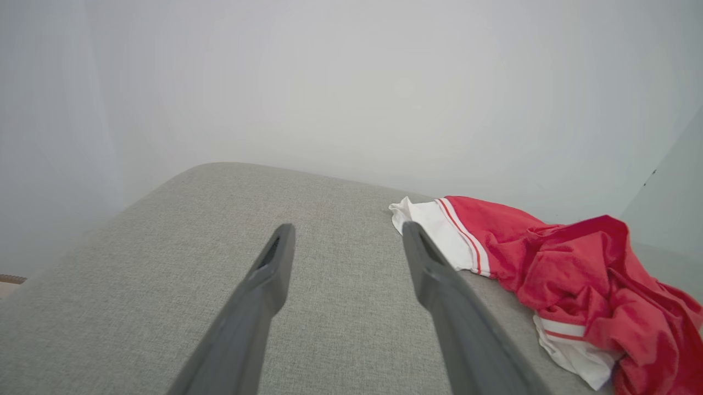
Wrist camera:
Depth order question: does the point at column 412, row 68 come after the point at column 363, row 292 going away from the camera? (yes/no)
=> Yes.
Would you say the point at column 82, row 292 or the point at column 600, row 174 is farther from the camera?
=> The point at column 600, row 174.
Distance, the garment seen at column 577, row 274 to the point at column 559, row 309?
=> ~3.7 cm.
Give me the depth of the garment seen at column 577, row 274.
=> ~24.2 cm.
Which object lies further away from the lens, the point at column 559, row 309 or the point at column 240, row 33?
=> The point at column 240, row 33.
Looking at this photo, what's the depth of the point at column 575, row 308?
=> ~24.4 cm.
